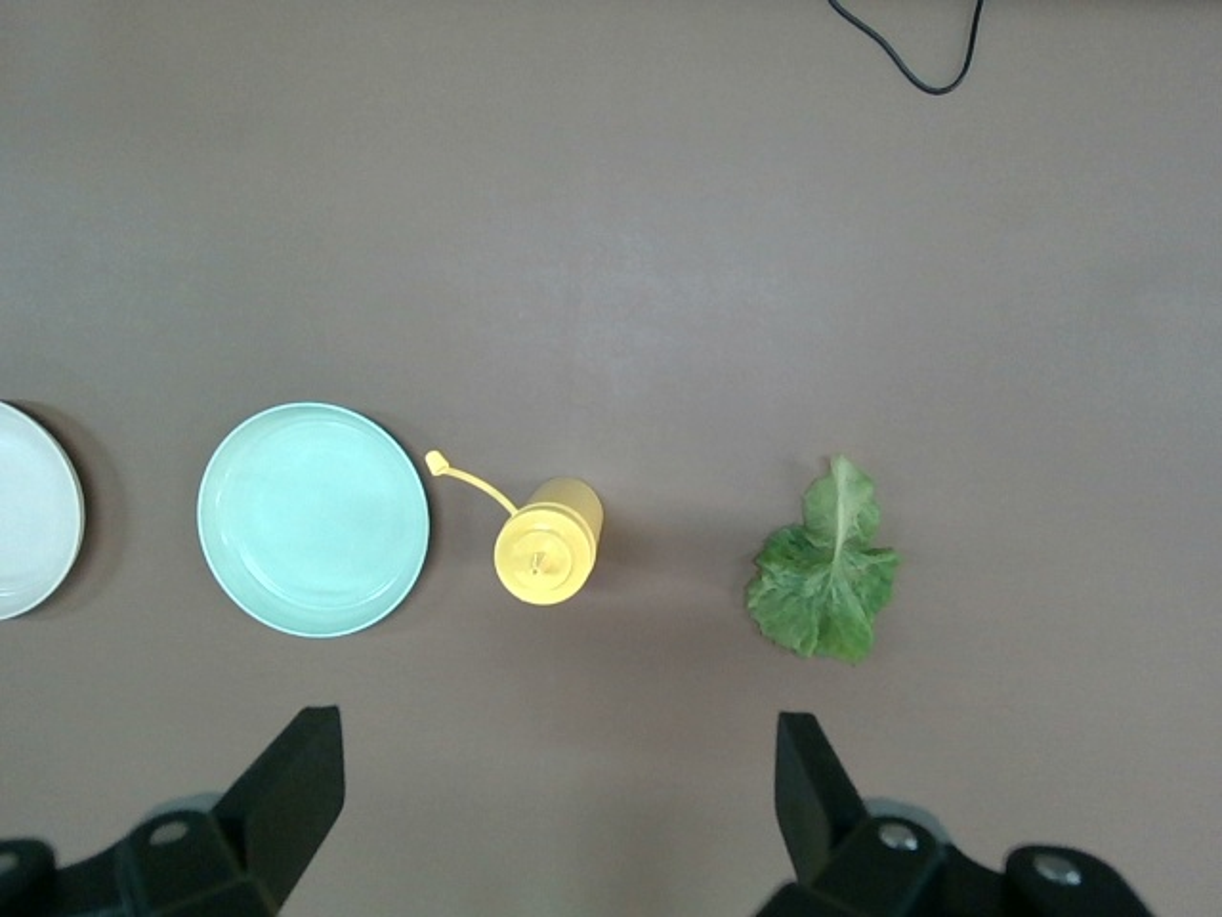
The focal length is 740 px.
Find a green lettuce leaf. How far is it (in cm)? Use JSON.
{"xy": [821, 583], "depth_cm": 60.3}
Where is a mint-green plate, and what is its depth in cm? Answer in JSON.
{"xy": [312, 497], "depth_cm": 63.0}
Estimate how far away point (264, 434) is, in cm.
61.9
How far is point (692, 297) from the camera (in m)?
0.603
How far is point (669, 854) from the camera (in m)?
0.653
